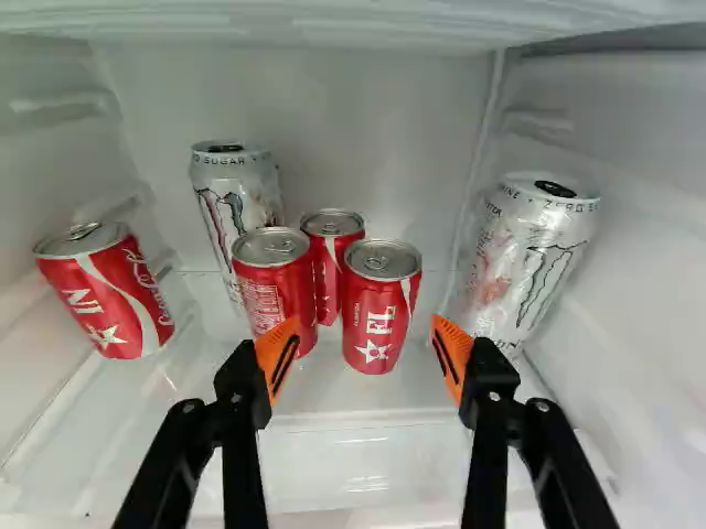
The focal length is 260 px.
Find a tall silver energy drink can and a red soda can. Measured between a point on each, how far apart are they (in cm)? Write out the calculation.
Tall silver energy drink can: at (234, 175), depth ≈ 18.5 cm
Red soda can: at (273, 267), depth ≈ 17.4 cm
Difference in the image plane ≈ 7.2 cm
Depth difference = 18.5 - 17.4 = 1.1 cm
Total distance = √(difference in the image plane² + depth difference²) = √(7.2² + 1.1²) = 7.3 cm
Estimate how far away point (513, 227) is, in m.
0.156
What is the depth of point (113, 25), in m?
0.133
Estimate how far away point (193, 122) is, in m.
0.256
